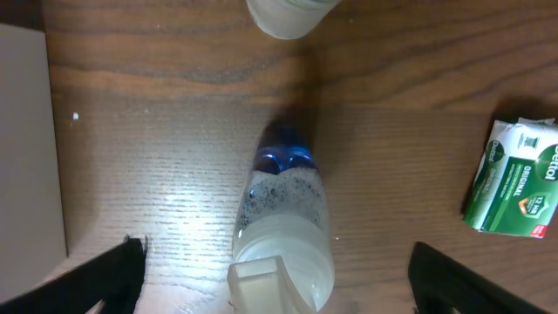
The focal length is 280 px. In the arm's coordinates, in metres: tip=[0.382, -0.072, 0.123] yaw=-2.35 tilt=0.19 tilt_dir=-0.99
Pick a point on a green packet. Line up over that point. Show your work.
Green packet: at (514, 195)
Going straight down, the gripper lands at: (275, 256)
Gap right in the picture ≈ 0.179 m
Gap up in the picture ≈ -0.020 m (measured parallel to the ground, though from here the point appears above the landing spot)
Picture right, in the arm's axes = (cos(yaw), sin(yaw)) = (cos(-2.35), sin(-2.35)) = (-0.703, -0.711)
Picture up, in the arm's axes = (-sin(yaw), cos(yaw)) = (0.711, -0.703)
Move = gap right · picture right + gap up · picture up = 0.179 · (-0.703, -0.711) + (-0.020) · (0.711, -0.703) = (-0.140, -0.113) m
Goal = tip + move = (0.382, -0.072) + (-0.140, -0.113) = (0.242, -0.185) m
Length of the move = √((-0.140)² + (-0.113)²) = 0.180 m
Lined up before moving (within 0.02 m)? 0.180 ≥ 0.02, so no
